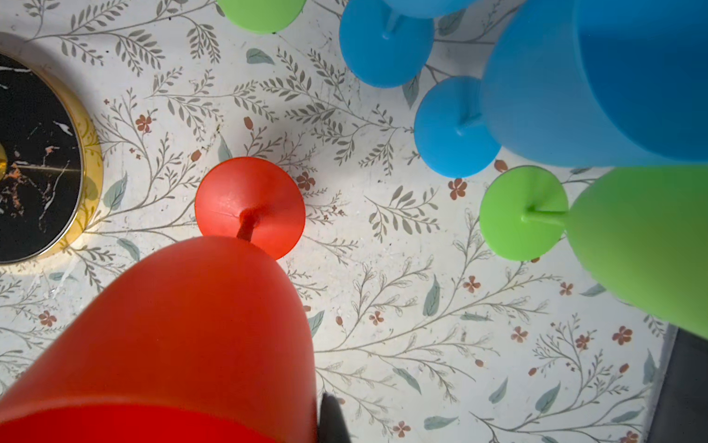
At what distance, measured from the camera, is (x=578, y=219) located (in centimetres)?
18.7

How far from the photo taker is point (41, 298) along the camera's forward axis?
0.238m

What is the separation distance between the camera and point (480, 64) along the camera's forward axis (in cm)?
27.2

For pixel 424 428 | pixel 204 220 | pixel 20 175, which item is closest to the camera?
pixel 204 220

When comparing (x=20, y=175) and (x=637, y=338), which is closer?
(x=20, y=175)

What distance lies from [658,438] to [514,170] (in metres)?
0.340

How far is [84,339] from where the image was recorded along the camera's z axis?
2.27 inches

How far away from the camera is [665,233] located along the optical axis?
5.34 inches

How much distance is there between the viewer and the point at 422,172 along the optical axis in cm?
27.3

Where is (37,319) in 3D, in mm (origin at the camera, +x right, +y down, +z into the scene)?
(-277, 80, 239)

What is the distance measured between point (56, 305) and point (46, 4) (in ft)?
0.749

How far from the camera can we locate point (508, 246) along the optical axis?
0.285 metres

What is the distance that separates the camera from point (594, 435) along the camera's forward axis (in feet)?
1.023

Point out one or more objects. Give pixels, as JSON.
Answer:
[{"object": "red plastic wine glass", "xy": [177, 350]}]

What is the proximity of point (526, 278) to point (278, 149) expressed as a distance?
0.238 m

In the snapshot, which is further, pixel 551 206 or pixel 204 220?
pixel 551 206

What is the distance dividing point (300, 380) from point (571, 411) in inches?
13.39

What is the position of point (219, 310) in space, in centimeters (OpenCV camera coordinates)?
(-3.3, 2.0, 7.1)
